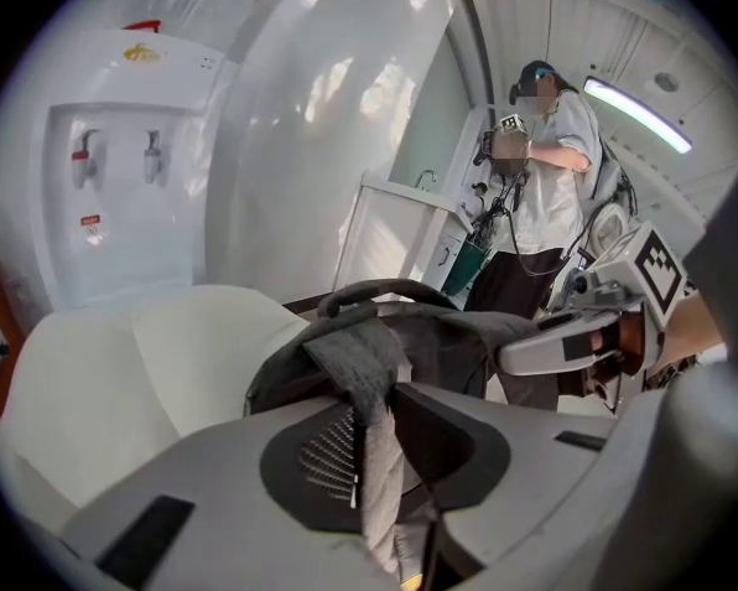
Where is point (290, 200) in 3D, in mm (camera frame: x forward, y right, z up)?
(644, -303, 369)

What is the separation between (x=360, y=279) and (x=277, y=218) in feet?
1.718

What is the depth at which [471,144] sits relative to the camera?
1981 millimetres

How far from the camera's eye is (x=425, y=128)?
1200 mm

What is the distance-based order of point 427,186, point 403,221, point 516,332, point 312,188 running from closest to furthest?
point 516,332, point 312,188, point 403,221, point 427,186

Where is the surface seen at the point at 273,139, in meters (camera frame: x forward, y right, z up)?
(0.465, -0.314, 0.512)

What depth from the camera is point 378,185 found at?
0.834 m

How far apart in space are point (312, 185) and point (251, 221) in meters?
0.286

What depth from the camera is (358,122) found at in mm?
658

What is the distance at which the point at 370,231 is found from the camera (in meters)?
0.923

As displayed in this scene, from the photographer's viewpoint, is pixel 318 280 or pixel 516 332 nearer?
pixel 516 332

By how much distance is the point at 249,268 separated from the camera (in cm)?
64.8

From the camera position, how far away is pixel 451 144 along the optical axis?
1748 mm

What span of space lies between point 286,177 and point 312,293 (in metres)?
0.596

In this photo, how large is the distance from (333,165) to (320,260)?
459 millimetres

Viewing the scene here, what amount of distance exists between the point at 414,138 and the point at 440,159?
2.424ft

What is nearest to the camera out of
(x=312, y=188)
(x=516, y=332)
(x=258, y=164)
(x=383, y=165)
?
(x=516, y=332)

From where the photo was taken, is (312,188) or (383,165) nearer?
(312,188)

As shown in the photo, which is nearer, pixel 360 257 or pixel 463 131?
pixel 360 257

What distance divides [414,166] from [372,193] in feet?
2.714

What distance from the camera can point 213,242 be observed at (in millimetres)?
492

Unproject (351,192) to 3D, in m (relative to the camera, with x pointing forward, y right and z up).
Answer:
(0.865, -0.090, 0.516)

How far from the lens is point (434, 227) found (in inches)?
30.12
